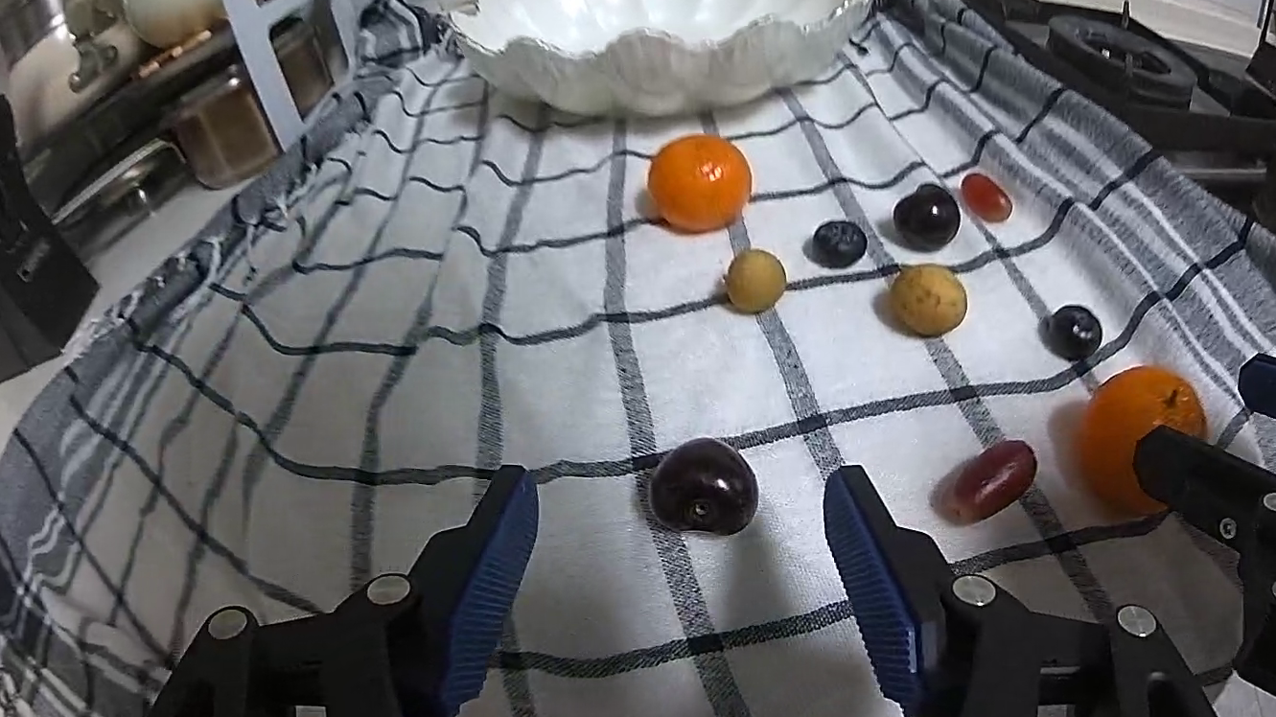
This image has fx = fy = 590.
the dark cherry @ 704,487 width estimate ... 2.9 cm.
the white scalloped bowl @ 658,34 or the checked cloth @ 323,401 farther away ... The white scalloped bowl.
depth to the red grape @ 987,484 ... 14.5 cm.
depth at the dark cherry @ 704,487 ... 15.0 cm.
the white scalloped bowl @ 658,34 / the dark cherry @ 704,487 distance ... 20.3 cm.
